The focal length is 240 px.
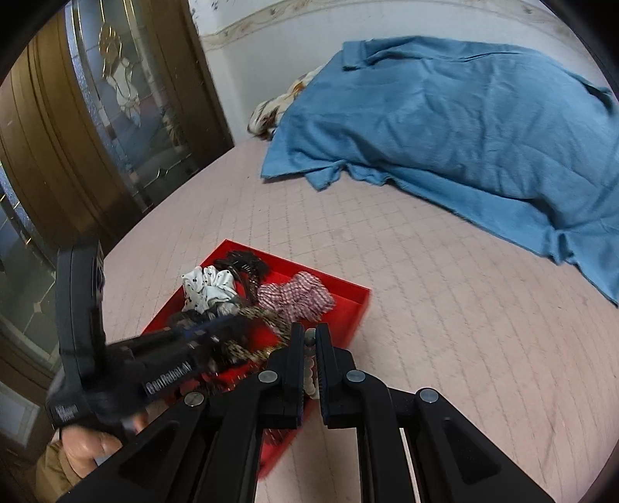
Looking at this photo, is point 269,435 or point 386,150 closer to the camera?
point 269,435

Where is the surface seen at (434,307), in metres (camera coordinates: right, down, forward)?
(0.160, 0.051, 0.264)

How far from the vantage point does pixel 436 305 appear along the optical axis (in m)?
0.265

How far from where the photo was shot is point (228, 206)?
19.35 inches

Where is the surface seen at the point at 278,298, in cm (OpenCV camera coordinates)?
(-3.2, 3.7, 27.4)

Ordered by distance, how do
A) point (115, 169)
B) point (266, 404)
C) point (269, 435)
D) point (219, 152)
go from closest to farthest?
point (266, 404) → point (269, 435) → point (115, 169) → point (219, 152)

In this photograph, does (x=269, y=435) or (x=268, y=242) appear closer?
(x=269, y=435)

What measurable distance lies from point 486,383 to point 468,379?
26 millimetres

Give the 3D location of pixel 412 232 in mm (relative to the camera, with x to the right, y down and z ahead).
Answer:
(171, -56, 354)

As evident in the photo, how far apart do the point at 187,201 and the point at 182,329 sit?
47.8cm

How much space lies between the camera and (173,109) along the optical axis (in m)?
0.752

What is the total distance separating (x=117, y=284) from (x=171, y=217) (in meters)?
0.217

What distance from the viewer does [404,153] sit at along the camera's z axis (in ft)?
1.300

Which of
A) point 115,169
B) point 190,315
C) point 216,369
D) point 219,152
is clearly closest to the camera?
point 216,369

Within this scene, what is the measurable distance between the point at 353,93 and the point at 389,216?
355mm

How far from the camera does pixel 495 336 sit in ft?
0.712

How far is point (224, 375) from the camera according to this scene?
22.1 centimetres

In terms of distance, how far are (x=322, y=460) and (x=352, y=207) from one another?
0.391 m

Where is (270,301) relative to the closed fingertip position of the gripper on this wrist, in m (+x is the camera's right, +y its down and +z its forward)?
(-0.043, 0.005, 0.150)

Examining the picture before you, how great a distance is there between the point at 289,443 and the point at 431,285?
25.5cm

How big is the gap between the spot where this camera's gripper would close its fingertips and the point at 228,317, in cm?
9.5

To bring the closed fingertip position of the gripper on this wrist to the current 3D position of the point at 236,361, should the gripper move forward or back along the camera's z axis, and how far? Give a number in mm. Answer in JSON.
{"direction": "forward", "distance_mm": 91}

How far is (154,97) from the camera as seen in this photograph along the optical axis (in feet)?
2.134

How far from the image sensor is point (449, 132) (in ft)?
1.040

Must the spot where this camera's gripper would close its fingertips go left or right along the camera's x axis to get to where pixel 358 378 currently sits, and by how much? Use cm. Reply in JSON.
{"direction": "right", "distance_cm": 1.7}

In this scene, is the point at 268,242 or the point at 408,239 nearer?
the point at 408,239

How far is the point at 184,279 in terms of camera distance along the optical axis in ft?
0.957
